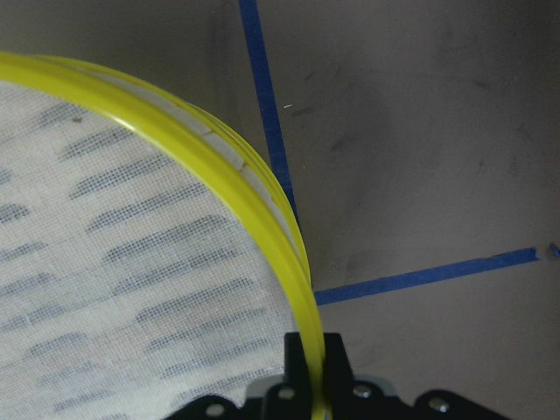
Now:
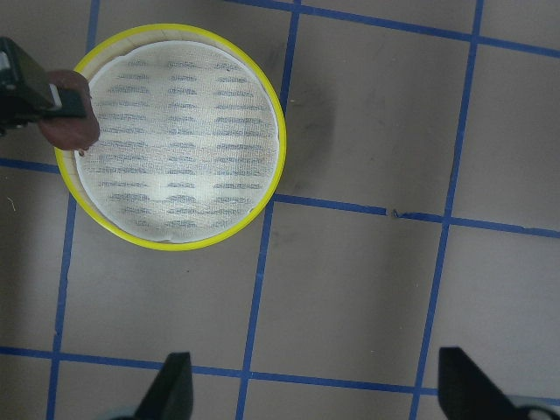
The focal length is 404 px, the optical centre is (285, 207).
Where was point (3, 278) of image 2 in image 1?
out of view
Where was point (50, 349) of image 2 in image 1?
out of view
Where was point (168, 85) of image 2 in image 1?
out of view
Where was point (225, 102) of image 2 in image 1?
[126, 203]
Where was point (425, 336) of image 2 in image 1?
out of view
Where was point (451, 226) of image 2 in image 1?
out of view
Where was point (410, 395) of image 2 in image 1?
out of view
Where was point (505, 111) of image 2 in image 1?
out of view
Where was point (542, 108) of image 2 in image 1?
out of view
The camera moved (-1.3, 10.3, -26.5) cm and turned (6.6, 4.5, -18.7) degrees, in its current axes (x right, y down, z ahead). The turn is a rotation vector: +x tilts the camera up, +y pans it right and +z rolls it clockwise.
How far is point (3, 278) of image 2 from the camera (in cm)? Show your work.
Match in image 1: out of view, so can't triangulate
Estimated depth: about 50.5 cm
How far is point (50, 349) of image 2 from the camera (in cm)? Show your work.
Match in image 1: out of view, so can't triangulate
Estimated depth: about 51.6 cm
